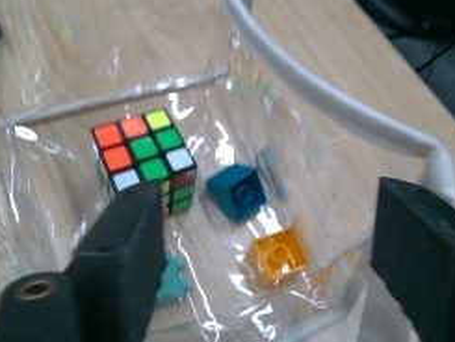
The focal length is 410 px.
To fit around the blue block at (234, 186), the fingers should spread 3.4 cm.
Looking through the camera, the colour cube at (143, 155) is about 26.4 cm away.
